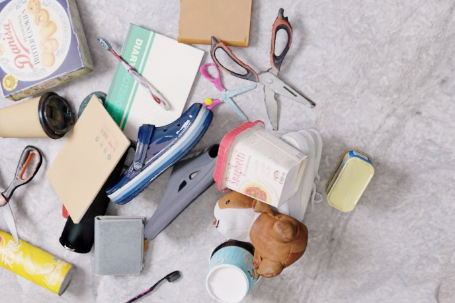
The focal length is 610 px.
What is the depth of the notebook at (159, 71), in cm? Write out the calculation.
Opposite edges: (168, 37), (130, 139)
Physical size ≈ 20.8 cm
Apparent size = √((168 − 130)² + (139 − 37)²) = 109 px
Distance from the camera = focal length × physical size / apparent size = 610 × 20.8 / 109 = 116.4 cm
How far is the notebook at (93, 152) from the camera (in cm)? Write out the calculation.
Opposite edges: (95, 96), (76, 223)
Physical size ≈ 24.6 cm
Apparent size = √((95 − 76)² + (223 − 96)²) = 128 px
Distance from the camera = focal length × physical size / apparent size = 610 × 24.6 / 128 = 117.2 cm
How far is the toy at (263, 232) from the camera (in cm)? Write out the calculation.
Opposite edges: (228, 192), (293, 263)
Physical size ≈ 17.1 cm
Apparent size = √((293 − 228)² + (263 − 192)²) = 96 px
Distance from the camera = focal length × physical size / apparent size = 610 × 17.1 / 96 = 108.7 cm
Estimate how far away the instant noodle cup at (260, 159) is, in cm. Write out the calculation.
Opposite edges: (218, 148), (302, 175)
Physical size ≈ 14.9 cm
Apparent size = √((302 − 218)² + (175 − 148)²) = 88 px
Distance from the camera = focal length × physical size / apparent size = 610 × 14.9 / 88 = 103.3 cm
